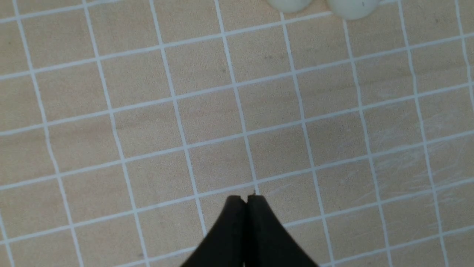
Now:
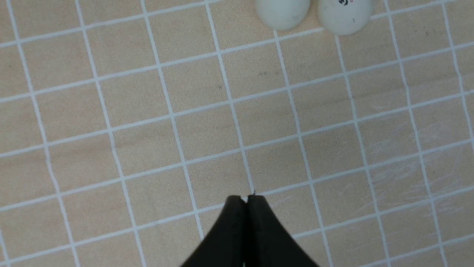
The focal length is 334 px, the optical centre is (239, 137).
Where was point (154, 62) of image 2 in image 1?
[157, 42]
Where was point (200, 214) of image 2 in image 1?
[200, 198]
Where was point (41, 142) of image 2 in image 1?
[41, 122]
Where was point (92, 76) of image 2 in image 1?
[93, 55]
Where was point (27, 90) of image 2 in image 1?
[27, 68]
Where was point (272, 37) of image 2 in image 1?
[279, 20]
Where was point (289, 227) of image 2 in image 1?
[290, 214]
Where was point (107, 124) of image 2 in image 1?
[108, 105]
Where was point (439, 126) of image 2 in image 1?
[444, 116]
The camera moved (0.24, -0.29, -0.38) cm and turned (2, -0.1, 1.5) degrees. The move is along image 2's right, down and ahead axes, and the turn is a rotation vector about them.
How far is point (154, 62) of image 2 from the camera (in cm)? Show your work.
Match in image 1: (157, 42)
Lens distortion: small
Without the rotation = (157, 42) rotated by (-2, 0.1, -1.5) degrees = (156, 57)
Disparity in y = 57 - 62 = -5 px, too small to triangulate
Depth by eye ≈ 26.0 cm
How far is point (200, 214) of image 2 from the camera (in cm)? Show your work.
Match in image 1: (200, 198)
Lens distortion: small
Without the rotation = (200, 198) rotated by (-2, 0.1, -1.5) degrees = (202, 211)
Disparity in y = 211 - 214 = -3 px, too small to triangulate
Depth by eye ≈ 26.4 cm
